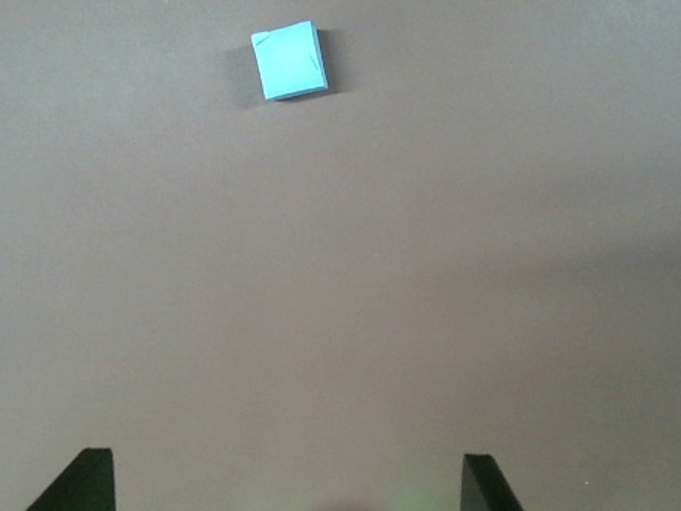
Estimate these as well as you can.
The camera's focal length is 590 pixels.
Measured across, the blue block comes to 60 mm.
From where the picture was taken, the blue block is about 562 mm away.
